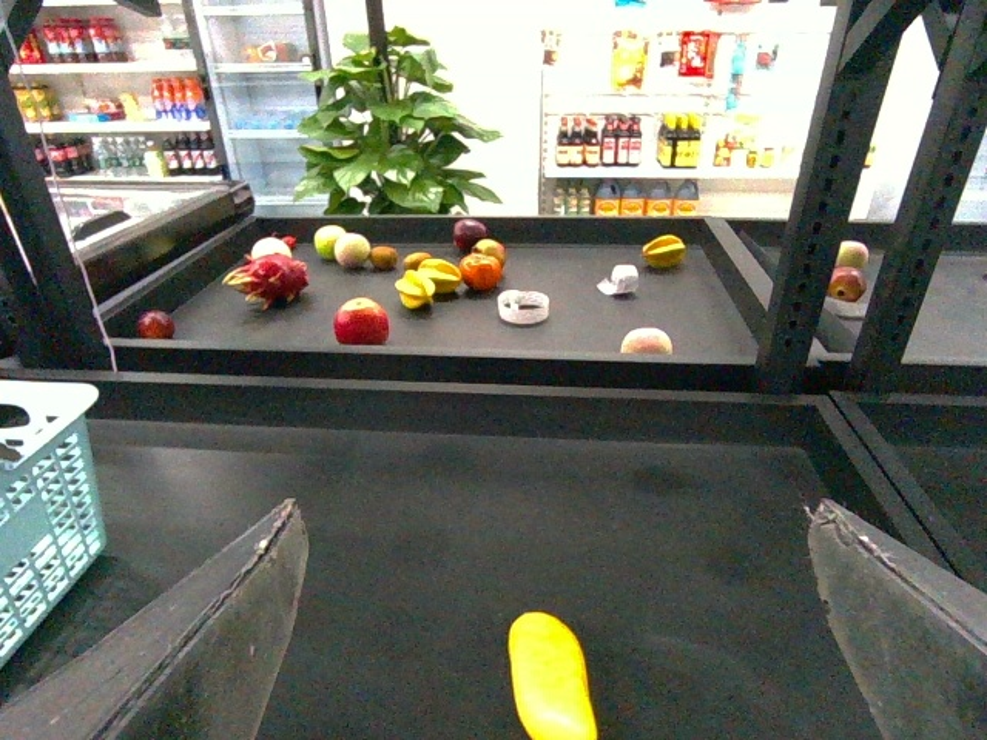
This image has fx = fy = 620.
* **the mango fingertip range:** 44.5 centimetres.
